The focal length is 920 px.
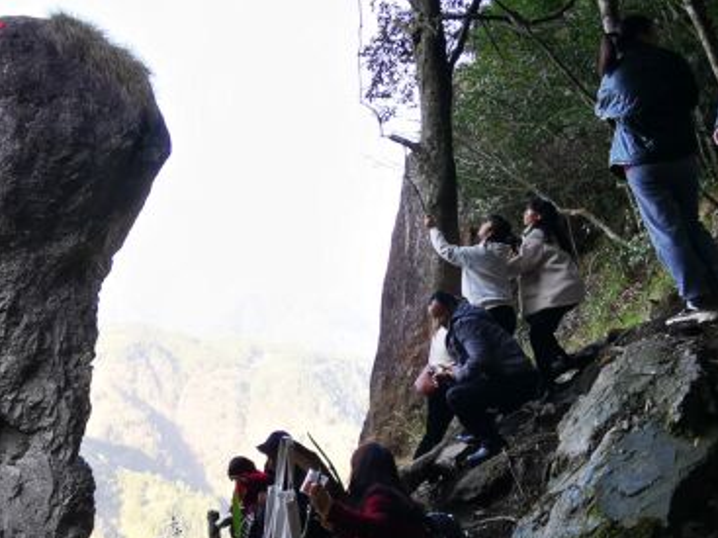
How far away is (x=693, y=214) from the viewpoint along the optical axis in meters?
6.16

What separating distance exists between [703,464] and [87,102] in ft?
34.0

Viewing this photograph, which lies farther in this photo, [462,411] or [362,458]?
[462,411]

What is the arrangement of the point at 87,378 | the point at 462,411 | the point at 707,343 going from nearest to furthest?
the point at 707,343
the point at 462,411
the point at 87,378

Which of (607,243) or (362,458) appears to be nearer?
(362,458)

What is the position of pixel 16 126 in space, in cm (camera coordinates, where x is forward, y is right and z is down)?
(1238, -471, -197)

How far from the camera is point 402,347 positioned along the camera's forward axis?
14747 mm

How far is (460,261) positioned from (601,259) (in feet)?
20.8

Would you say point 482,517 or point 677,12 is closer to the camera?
point 482,517

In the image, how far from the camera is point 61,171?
12443 mm

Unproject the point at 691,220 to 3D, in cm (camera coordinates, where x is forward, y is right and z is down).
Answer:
(613, 215, -32)

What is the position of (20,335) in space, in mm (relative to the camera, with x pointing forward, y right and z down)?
(12203, -4601, 904)

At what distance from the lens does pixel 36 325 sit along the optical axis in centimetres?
1230

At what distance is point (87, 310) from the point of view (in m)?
12.8

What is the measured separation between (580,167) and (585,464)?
8.11 meters

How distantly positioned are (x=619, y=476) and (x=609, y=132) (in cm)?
821

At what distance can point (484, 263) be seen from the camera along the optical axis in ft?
24.3

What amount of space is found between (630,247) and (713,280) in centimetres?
367

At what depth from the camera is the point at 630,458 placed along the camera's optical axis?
4.80 m

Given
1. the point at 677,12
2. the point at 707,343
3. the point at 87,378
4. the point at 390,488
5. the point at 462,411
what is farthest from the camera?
the point at 87,378

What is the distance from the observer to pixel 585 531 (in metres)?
4.62

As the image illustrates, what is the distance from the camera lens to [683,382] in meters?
4.91

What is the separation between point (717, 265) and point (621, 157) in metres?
0.94
